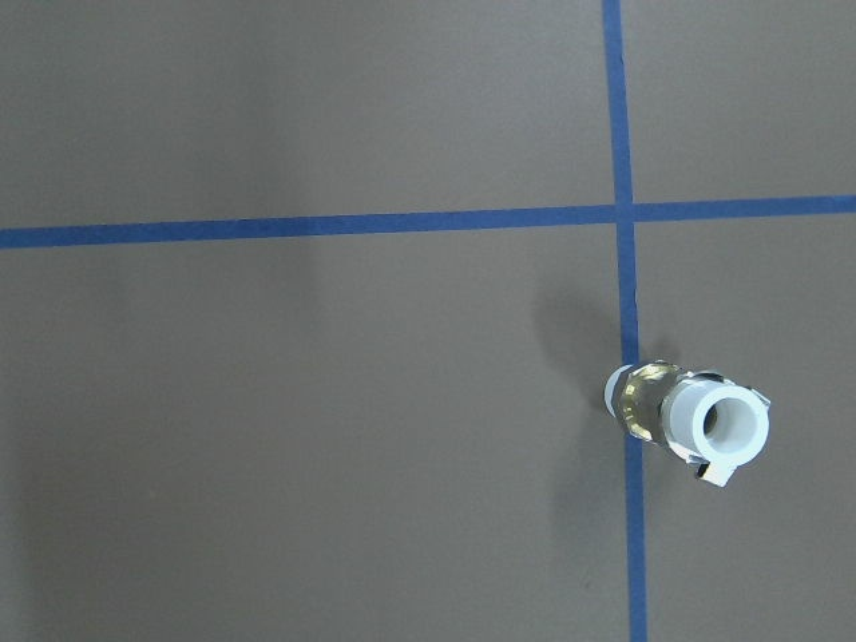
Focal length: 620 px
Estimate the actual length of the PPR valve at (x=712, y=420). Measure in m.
0.080 m.
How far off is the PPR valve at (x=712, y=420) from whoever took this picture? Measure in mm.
276 mm.
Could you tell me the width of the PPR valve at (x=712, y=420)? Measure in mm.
40 mm.
